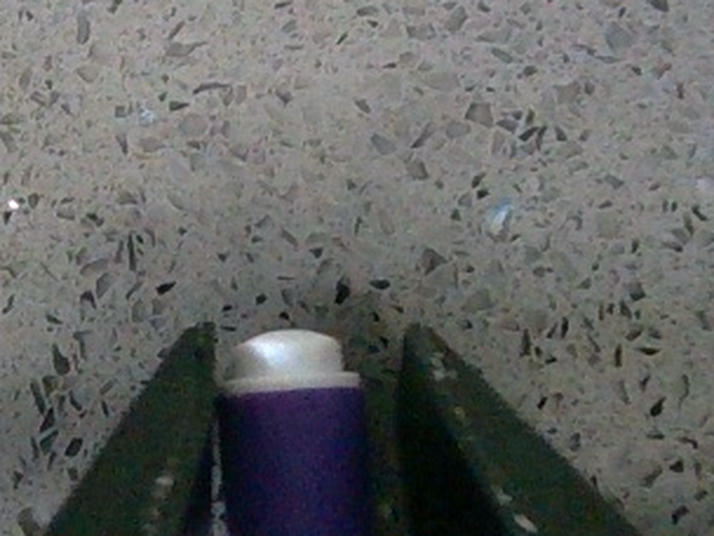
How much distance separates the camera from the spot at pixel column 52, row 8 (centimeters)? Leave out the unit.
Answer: 11.3
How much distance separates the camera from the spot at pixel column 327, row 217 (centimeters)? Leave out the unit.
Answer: 11.0
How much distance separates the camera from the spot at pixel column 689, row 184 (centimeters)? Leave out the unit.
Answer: 11.4
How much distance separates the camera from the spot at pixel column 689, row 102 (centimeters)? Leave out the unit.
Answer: 11.6
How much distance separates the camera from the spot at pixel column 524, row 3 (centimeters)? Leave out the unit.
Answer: 11.7
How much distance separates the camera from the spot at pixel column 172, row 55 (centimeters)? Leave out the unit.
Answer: 11.3
